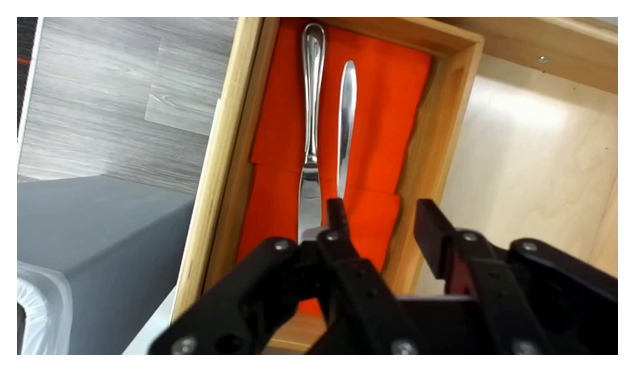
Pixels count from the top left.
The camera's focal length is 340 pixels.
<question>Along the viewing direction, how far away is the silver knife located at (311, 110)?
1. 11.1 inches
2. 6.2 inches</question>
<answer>1</answer>
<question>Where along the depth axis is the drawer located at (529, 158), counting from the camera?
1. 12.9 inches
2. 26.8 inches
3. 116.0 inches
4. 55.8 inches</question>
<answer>1</answer>
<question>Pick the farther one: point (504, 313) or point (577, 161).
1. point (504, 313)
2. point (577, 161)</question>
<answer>2</answer>
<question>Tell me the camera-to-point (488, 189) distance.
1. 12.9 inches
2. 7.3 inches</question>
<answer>1</answer>
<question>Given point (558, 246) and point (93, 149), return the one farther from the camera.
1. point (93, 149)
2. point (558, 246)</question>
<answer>1</answer>
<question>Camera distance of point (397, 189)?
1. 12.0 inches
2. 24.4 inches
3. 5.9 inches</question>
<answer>1</answer>
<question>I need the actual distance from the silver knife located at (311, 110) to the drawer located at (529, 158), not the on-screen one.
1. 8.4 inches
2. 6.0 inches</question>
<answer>1</answer>
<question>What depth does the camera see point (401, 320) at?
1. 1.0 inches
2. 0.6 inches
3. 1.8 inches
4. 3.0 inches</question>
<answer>4</answer>
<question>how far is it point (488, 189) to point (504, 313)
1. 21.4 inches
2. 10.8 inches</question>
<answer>2</answer>
